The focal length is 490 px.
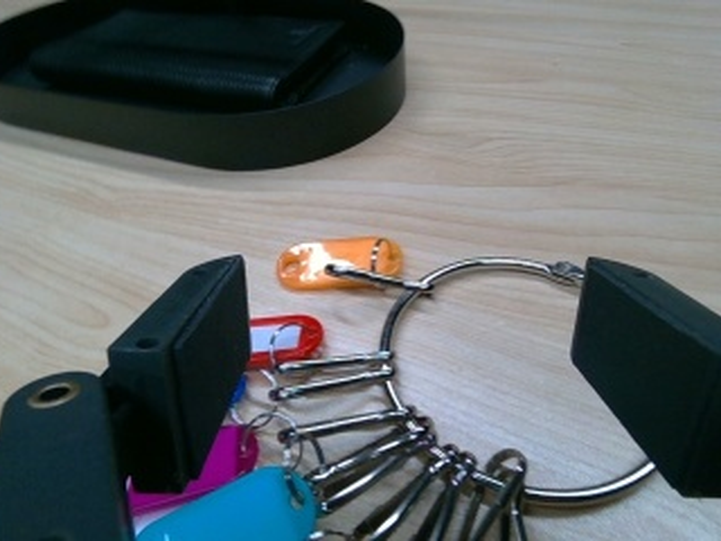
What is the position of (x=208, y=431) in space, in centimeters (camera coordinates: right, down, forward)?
(-2.4, 2.6, 7.9)

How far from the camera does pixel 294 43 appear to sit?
0.946 ft

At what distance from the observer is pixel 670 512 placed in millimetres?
119

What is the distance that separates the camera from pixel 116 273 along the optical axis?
0.650 feet

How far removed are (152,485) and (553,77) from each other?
290 mm

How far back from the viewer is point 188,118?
226 millimetres

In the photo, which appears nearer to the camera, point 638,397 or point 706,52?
point 638,397

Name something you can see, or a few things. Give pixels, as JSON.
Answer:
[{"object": "key ring", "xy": [492, 373]}]

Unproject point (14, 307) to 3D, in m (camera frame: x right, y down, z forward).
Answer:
(-0.133, 0.014, 0.190)

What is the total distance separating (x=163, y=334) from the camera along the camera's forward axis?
7.1 centimetres

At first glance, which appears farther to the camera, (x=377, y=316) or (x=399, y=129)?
(x=399, y=129)

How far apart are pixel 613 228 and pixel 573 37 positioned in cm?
19.0

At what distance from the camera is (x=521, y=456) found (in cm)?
12.5

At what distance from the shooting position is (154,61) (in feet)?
0.949

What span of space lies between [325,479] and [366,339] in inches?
1.97

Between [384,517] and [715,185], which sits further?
[715,185]

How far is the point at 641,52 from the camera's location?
0.293m

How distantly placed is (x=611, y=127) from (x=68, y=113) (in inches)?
11.08
